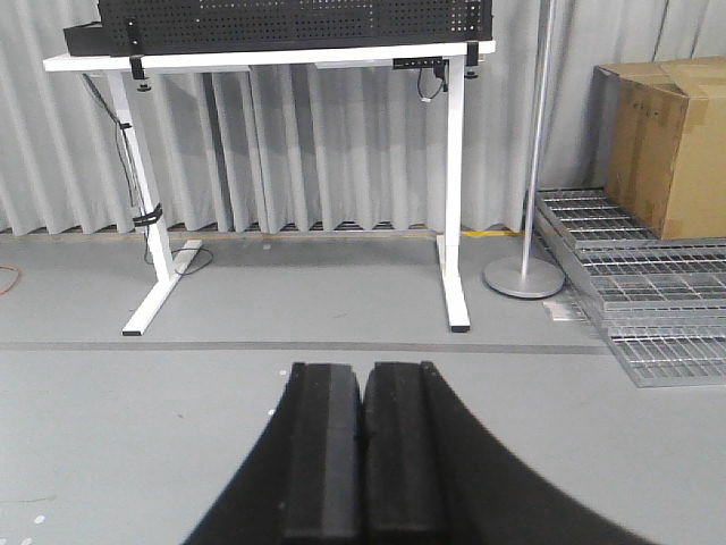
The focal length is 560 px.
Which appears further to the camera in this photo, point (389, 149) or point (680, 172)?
point (389, 149)

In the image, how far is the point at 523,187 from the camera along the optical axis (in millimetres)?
2274

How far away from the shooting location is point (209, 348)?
1.717 m

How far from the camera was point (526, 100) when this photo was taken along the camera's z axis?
2.134 metres

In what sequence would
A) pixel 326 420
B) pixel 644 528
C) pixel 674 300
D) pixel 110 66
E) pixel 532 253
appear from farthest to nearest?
1. pixel 532 253
2. pixel 674 300
3. pixel 110 66
4. pixel 644 528
5. pixel 326 420

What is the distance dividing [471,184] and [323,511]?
7.596ft

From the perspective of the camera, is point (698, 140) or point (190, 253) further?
point (190, 253)

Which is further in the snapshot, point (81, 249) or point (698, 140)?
point (81, 249)

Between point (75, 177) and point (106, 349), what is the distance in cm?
98.4

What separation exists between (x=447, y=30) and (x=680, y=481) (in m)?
1.170

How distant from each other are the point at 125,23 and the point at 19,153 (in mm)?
1228

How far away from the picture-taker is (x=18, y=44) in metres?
2.158

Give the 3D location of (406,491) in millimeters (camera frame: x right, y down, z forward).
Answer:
(7, 36, 85)

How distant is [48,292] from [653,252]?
210.6 centimetres

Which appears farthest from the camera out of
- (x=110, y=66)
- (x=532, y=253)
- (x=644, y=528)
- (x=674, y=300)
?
(x=532, y=253)

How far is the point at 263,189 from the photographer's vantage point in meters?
2.323

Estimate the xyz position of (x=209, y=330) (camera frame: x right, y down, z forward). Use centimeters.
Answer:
(-49.2, 24.9, 180.3)

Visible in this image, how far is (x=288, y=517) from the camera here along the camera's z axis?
0.250 ft

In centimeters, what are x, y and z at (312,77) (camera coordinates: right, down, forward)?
(-18.8, -66.1, 211.3)

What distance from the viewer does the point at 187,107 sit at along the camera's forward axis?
223.9 cm

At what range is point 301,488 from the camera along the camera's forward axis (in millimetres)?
83

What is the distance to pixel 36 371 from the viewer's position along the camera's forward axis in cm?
164.2

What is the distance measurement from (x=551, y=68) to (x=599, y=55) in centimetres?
18.3
